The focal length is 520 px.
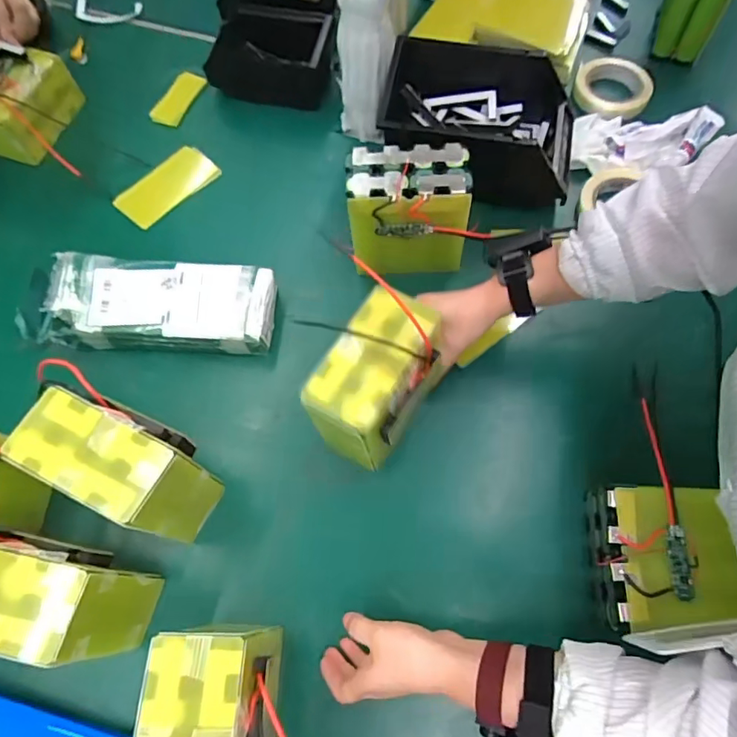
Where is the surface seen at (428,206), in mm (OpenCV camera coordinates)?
(67, -176, 574)

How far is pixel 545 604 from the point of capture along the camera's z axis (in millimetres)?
531

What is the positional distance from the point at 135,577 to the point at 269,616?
142mm

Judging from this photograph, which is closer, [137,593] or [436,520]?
[137,593]

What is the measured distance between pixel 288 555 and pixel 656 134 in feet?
2.484

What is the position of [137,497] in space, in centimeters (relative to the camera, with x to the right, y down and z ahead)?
(-19.3, 10.9, 44.4)

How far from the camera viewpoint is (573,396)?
2.044 feet

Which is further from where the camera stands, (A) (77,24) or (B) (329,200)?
(A) (77,24)

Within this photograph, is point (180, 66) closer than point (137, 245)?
No

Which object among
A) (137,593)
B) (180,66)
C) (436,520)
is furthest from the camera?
(180,66)

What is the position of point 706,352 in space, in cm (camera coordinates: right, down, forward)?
(40.1, -1.8, 59.4)

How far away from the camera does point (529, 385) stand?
0.631 meters

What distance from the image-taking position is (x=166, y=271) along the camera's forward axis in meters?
0.648

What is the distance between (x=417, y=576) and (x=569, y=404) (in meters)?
0.273

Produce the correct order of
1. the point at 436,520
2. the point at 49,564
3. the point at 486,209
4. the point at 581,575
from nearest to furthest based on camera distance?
the point at 49,564 < the point at 581,575 < the point at 436,520 < the point at 486,209

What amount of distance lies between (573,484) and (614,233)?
0.278 m

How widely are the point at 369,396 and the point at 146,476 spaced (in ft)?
0.666

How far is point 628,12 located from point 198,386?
949 millimetres

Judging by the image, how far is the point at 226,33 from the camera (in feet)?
2.620

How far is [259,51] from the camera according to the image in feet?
2.678

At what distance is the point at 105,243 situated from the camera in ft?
2.377

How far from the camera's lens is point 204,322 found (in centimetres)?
62.5

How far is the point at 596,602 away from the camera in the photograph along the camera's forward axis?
512 mm
